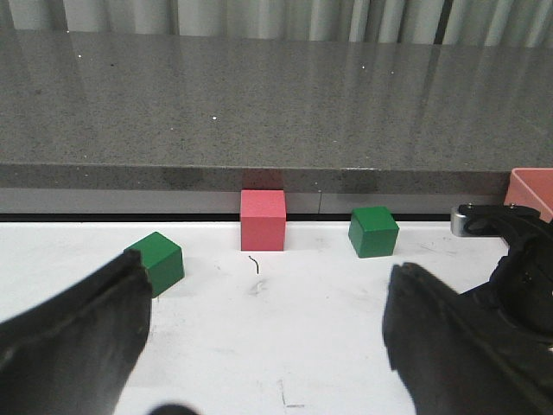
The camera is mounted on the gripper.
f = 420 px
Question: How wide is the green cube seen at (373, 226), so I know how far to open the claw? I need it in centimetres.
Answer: About 6.9 centimetres.

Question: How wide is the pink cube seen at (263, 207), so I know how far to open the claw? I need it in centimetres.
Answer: About 5.8 centimetres.

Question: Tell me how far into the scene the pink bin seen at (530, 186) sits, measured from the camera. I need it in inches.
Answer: Roughly 23.4 inches from the viewpoint.

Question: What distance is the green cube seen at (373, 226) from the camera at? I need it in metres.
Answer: About 0.553 metres.

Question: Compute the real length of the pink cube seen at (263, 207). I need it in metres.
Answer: Probably 0.081 metres.

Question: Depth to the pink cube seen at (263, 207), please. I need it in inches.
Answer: Around 22.0 inches.

